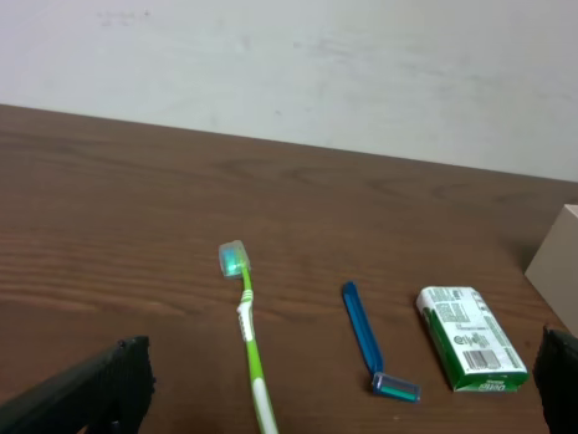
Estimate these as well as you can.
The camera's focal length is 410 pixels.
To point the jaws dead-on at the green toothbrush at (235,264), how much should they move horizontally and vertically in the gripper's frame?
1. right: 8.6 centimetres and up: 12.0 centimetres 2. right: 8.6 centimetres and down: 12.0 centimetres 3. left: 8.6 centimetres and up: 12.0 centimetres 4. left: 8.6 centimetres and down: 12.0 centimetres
4
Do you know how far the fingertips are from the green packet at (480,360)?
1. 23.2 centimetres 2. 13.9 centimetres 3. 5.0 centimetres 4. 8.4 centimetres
1
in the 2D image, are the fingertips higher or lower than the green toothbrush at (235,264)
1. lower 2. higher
1
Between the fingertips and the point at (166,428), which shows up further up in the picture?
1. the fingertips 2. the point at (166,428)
1
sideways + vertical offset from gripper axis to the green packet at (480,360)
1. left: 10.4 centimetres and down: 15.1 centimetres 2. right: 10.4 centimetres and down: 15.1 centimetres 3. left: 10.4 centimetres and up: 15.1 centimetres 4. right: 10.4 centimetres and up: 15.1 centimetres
2
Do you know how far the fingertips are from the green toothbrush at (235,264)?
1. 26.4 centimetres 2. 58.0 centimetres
1
